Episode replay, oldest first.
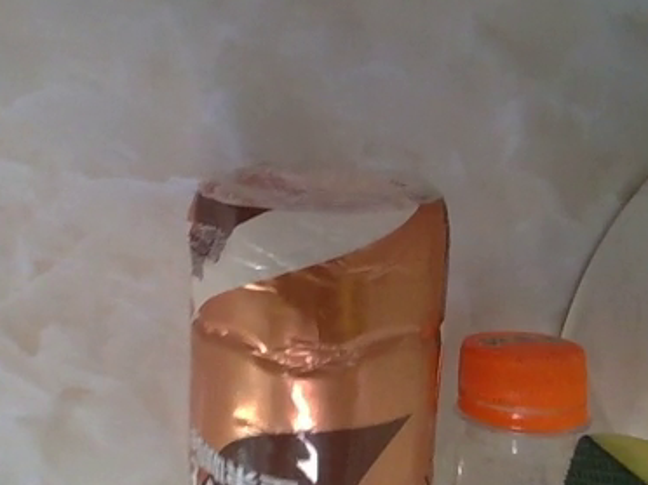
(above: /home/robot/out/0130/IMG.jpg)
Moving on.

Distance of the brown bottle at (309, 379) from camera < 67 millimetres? No.
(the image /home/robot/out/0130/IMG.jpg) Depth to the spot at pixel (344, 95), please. ~193 millimetres.
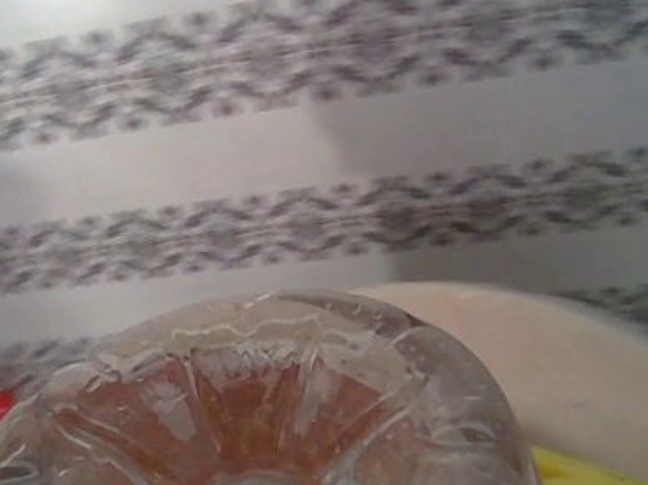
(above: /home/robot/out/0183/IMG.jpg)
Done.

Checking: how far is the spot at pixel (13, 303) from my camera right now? ~529 millimetres.
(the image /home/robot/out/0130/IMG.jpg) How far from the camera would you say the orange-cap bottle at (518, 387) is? ~167 millimetres.
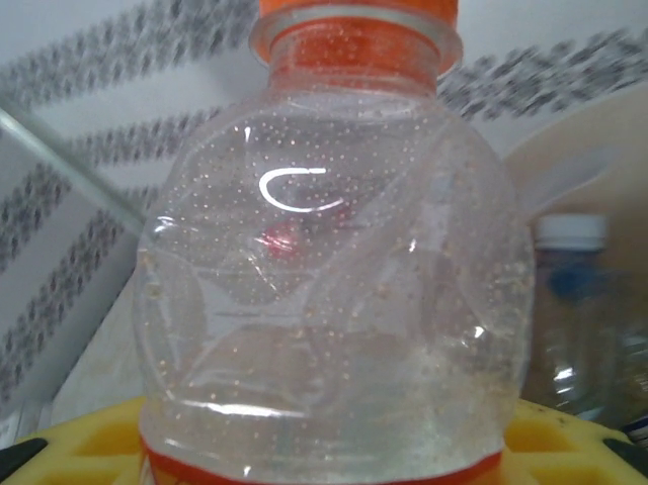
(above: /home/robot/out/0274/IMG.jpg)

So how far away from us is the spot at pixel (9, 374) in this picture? ~677 millimetres.
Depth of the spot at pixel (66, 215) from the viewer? ~747 millimetres.
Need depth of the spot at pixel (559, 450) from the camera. ~64 millimetres.
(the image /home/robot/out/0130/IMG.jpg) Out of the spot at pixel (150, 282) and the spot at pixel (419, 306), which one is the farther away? The spot at pixel (150, 282).
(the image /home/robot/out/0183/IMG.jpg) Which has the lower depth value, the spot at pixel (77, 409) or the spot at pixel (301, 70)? The spot at pixel (77, 409).
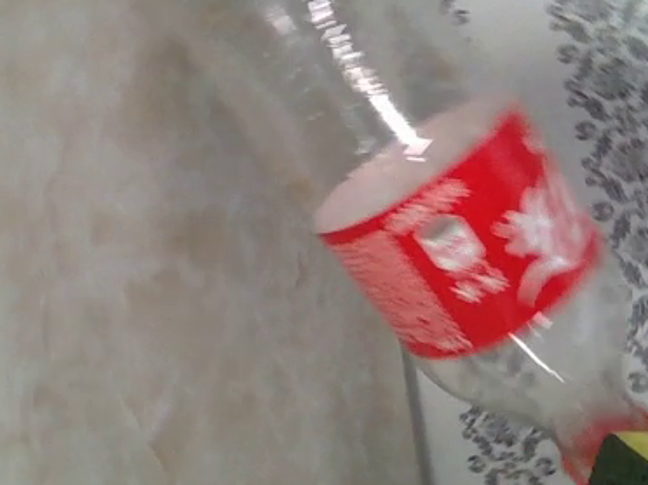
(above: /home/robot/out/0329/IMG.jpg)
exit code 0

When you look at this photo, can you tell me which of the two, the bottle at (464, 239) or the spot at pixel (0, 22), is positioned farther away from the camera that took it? The spot at pixel (0, 22).
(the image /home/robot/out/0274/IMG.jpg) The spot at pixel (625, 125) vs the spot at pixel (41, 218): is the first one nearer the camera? Yes.
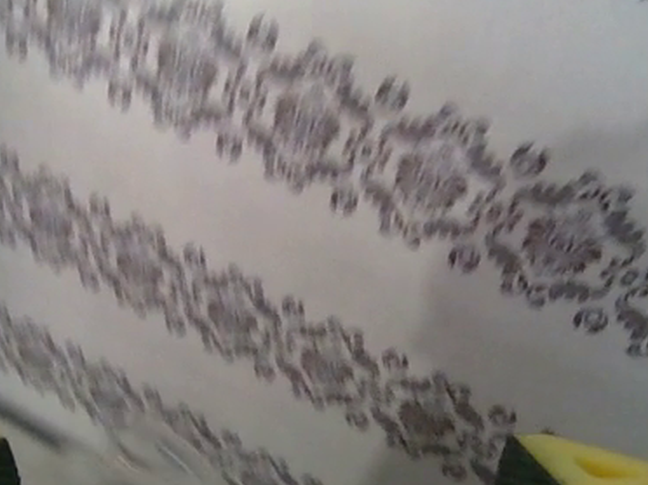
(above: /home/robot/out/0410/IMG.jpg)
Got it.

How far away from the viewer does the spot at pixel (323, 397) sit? ~395 millimetres.
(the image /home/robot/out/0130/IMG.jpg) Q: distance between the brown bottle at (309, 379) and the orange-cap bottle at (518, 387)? ~60 millimetres.
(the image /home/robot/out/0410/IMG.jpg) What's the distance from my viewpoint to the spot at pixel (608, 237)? ~286 millimetres.
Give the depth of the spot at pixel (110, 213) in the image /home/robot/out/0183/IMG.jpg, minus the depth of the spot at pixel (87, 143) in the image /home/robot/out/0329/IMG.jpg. 74 millimetres.
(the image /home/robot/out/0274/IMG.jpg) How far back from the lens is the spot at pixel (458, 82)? ~373 millimetres.
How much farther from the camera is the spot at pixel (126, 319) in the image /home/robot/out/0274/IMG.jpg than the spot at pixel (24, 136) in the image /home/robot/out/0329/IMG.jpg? 369 millimetres.
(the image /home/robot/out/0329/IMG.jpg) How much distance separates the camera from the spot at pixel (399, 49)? ~177 millimetres.
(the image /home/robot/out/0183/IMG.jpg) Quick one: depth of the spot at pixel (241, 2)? ~351 millimetres.
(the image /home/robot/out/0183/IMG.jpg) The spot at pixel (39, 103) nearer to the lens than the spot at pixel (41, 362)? Yes.
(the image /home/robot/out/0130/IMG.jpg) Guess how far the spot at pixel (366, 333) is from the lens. ~132 millimetres.
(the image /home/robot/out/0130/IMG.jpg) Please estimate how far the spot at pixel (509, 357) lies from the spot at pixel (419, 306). ~44 millimetres.
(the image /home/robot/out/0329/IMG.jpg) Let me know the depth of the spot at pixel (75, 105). ~384 millimetres.
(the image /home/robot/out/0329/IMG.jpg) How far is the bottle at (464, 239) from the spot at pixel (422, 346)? ~36 millimetres.
